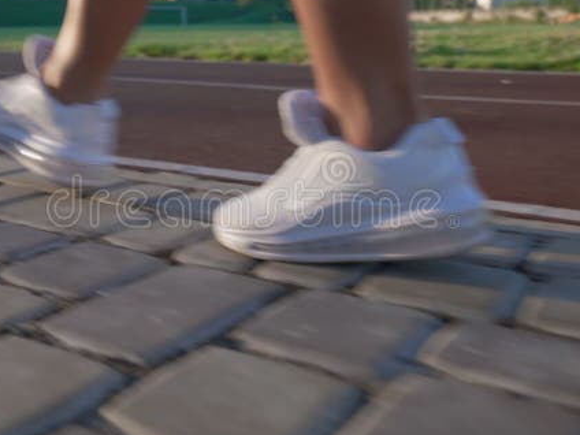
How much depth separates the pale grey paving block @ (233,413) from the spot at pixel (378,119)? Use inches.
approx. 9.7 in
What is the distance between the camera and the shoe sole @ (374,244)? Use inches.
approx. 35.3 in
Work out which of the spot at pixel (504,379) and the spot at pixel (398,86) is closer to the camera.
the spot at pixel (504,379)
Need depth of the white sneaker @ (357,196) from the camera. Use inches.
approx. 35.1 in
